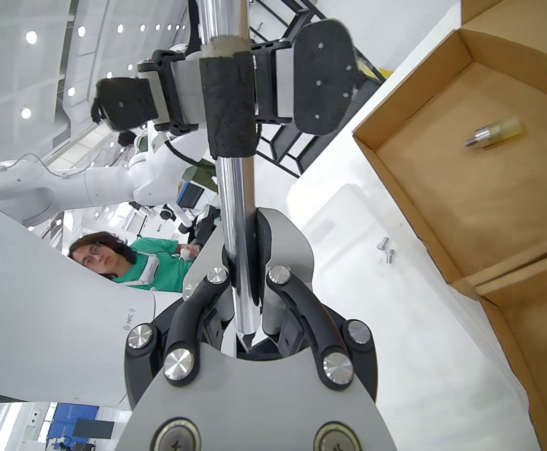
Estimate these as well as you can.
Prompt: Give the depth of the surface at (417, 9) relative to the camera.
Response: 125.0 centimeters

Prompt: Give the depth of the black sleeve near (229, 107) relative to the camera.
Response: 7.0 centimeters

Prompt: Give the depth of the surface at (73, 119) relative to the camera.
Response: 344.5 centimeters

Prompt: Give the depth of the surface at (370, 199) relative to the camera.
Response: 41.1 centimeters

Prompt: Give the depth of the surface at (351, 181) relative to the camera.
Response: 46.4 centimeters

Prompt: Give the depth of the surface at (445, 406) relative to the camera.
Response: 22.8 centimeters

